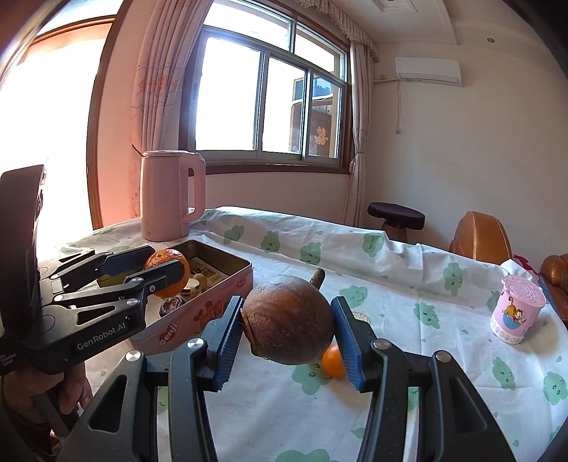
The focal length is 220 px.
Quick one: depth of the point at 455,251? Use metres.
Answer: 1.37
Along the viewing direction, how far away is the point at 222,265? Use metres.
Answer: 0.35
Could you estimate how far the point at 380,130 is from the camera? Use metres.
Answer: 2.13
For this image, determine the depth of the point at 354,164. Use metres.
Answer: 2.16
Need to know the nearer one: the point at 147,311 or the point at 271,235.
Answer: point at 147,311
